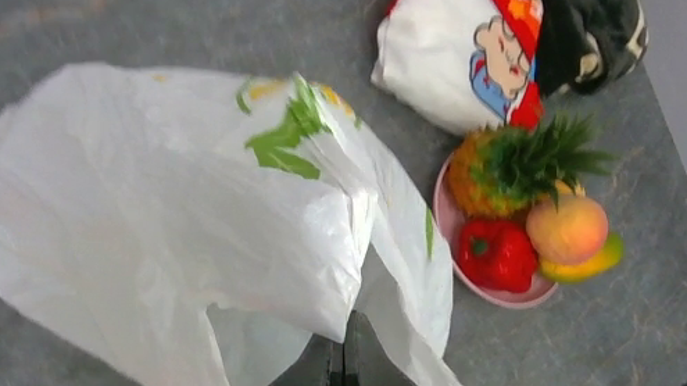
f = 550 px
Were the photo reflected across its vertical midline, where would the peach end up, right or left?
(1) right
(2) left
(2)

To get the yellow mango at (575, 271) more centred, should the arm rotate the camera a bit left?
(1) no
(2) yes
(1)

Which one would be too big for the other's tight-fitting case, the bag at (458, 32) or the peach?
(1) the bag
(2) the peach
(1)

